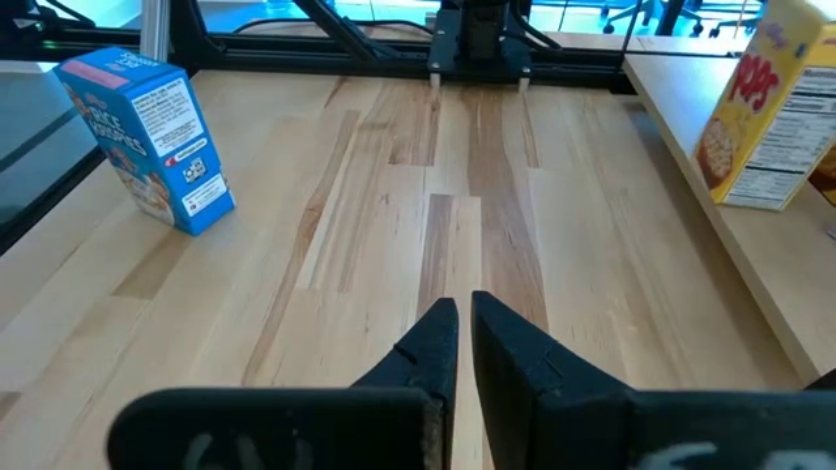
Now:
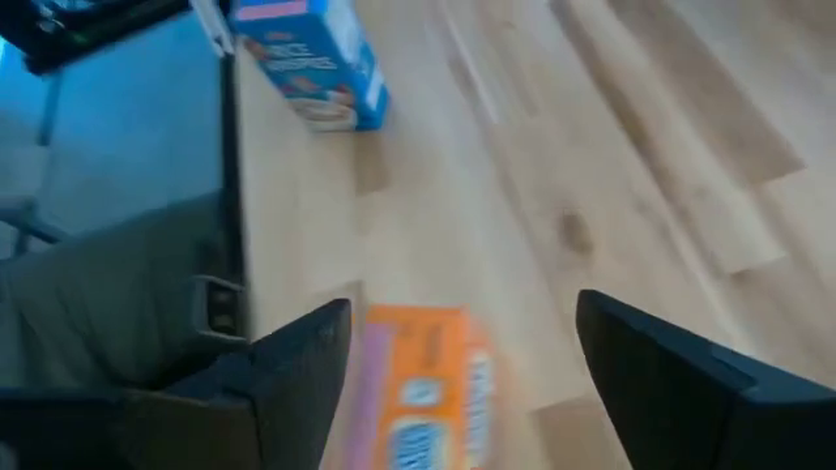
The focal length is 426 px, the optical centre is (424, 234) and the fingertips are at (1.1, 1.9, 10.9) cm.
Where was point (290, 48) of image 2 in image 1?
[106, 117]
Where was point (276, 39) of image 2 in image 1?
[94, 103]
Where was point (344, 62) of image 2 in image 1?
[155, 152]
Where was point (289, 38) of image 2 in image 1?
[104, 107]
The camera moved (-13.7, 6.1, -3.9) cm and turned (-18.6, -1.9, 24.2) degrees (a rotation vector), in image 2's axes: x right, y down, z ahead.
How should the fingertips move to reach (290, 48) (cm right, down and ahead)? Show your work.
Match in image 1: (106, 117)
Lens distortion: small
With the camera's turn undone = (106, 117) rotated by (18.6, 1.9, -24.2) degrees = (48, 118)
Shift in x = 48 - 290 = -242 px
Pixels from centre = 48 - 424 = -376 px
Depth = (focal length * move right - pixels from centre * move ahead) / shift = (426 * (-13.7) - (-376) * (-3.9)) / (-242) = (-5836.2 - 1466.4) / (-242) = -7302.6 / (-242) = 30.2 cm
Right of the camera ~ -9.6 cm
Down from the camera ~ -13.3 cm
From the fingertips = (right, down, depth) - fingertips = (-9.6, -13.3, 30.2) - (1.1, 1.9, 10.9) = (-10.7, -15.2, 19.3) cm
Between the fingers? no
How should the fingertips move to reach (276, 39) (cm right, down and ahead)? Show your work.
Match in image 1: (94, 103)
Lens distortion: small
With the camera's turn undone = (94, 103) rotated by (18.6, 1.9, -24.2) degrees = (27, 109)
Shift in x = 27 - 276 = -249 px
Pixels from centre = 27 - 424 = -397 px
Depth = (focal length * move right - pixels from centre * move ahead) / shift = (426 * (-13.7) - (-397) * (-3.9)) / (-249) = (-5836.2 - 1548.3) / (-249) = -7384.5 / (-249) = 29.7 cm
Right of the camera ~ -10.5 cm
Down from the camera ~ -13.7 cm
From the fingertips = (right, down, depth) - fingertips = (-10.5, -13.7, 29.7) - (1.1, 1.9, 10.9) = (-11.6, -15.6, 18.8) cm
Between the fingers? no
